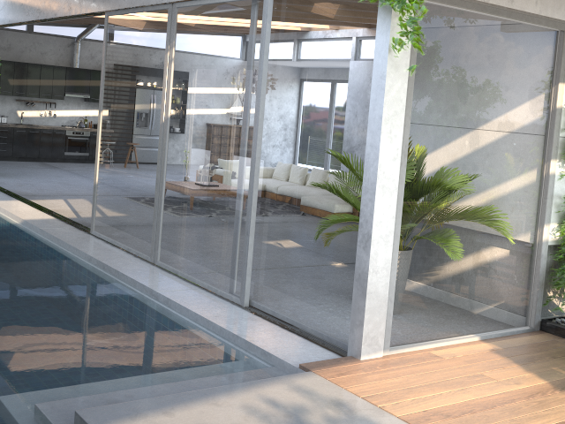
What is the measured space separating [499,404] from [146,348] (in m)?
2.52

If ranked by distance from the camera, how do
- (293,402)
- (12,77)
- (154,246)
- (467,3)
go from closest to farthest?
1. (293,402)
2. (467,3)
3. (154,246)
4. (12,77)

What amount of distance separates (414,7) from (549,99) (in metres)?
2.23

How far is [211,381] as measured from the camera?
523 centimetres

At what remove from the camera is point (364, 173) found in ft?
18.1

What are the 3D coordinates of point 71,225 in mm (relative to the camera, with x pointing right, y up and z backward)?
(-2720, -169, -10375)

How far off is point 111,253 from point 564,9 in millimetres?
5341

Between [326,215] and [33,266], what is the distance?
3.60 m

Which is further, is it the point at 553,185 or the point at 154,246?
the point at 154,246

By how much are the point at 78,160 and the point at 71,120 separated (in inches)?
42.9

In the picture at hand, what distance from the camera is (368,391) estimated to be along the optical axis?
4.97m

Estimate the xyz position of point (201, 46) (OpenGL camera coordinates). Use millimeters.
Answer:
(-779, 1597, -7531)

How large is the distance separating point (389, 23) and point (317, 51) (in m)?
0.97

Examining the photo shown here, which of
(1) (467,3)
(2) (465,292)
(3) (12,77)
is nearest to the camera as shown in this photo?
(1) (467,3)

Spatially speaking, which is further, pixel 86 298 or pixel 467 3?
pixel 86 298

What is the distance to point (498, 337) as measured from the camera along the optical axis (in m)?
6.41

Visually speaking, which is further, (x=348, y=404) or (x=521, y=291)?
(x=521, y=291)

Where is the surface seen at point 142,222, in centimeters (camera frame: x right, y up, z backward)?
(-151, -10, -864)

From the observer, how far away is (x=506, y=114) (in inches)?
242

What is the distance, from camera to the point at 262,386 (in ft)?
16.3

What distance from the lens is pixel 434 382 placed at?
17.2ft

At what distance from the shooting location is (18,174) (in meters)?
15.9

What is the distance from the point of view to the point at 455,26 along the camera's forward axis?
570cm
